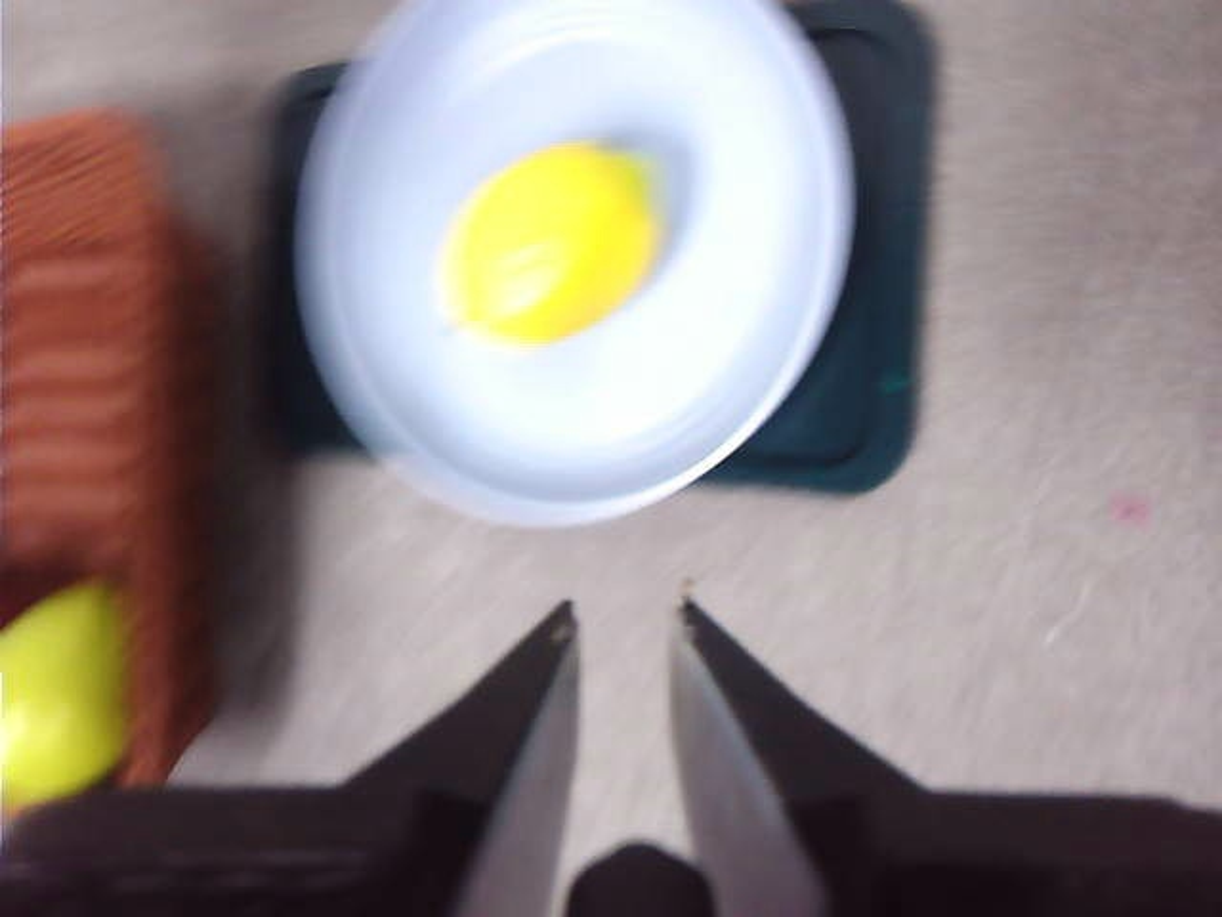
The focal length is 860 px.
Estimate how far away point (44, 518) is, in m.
0.412
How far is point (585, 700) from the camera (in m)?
0.319
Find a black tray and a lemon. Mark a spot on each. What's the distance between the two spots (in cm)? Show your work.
Black tray: pixel (837, 434), depth ≈ 27.8 cm
Lemon: pixel (554, 239), depth ≈ 25.5 cm
Offset across the image ≈ 10.6 cm
Depth offset = 27.8 − 25.5 = 2.3 cm
Distance = √(offset across the image² + depth offset²) = √(10.6² + 2.3²) = 10.8 cm
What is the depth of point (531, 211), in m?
0.256
